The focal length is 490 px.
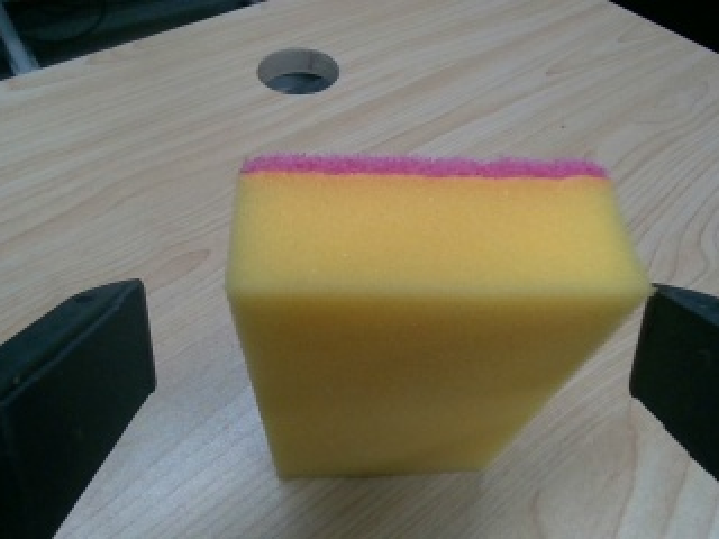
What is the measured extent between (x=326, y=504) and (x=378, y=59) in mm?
258

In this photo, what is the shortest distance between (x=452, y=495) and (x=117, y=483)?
0.358ft

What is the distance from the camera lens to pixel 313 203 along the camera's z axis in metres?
0.083

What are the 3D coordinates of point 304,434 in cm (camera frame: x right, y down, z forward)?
(-1.4, 4.2, 12.5)

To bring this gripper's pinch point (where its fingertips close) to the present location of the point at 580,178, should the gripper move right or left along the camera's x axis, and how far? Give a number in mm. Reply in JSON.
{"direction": "right", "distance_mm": 36}

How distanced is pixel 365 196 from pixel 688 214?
0.228 m

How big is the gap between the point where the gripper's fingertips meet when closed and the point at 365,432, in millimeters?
37

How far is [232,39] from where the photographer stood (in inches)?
12.15

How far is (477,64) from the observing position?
313mm

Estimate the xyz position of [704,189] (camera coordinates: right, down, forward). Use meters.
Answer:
(0.178, -0.041, 0.257)

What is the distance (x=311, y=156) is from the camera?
0.252m

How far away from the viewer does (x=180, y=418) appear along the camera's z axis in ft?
0.551

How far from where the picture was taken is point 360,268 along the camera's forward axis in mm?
76

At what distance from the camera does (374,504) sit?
0.157 m

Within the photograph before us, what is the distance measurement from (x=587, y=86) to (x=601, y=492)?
24.4 centimetres

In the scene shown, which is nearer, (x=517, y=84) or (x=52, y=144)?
(x=52, y=144)

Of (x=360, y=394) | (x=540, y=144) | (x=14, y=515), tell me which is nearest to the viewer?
(x=14, y=515)

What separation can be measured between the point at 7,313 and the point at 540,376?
194 millimetres

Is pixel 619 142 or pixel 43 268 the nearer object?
pixel 43 268

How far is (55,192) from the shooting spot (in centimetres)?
22.3

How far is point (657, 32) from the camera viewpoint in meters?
0.354

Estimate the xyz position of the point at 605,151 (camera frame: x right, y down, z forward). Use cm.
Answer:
(13.4, -6.4, 27.0)

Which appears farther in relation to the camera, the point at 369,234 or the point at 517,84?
the point at 517,84

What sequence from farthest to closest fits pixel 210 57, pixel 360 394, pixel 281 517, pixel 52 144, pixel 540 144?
pixel 210 57 → pixel 540 144 → pixel 52 144 → pixel 281 517 → pixel 360 394

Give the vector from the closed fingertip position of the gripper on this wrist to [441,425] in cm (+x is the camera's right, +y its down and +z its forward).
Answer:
(1.5, 3.2, 1.1)

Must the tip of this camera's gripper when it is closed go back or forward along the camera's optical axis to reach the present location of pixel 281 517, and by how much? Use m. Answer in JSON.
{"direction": "forward", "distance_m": 0.039}

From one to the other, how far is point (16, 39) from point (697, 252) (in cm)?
146.8
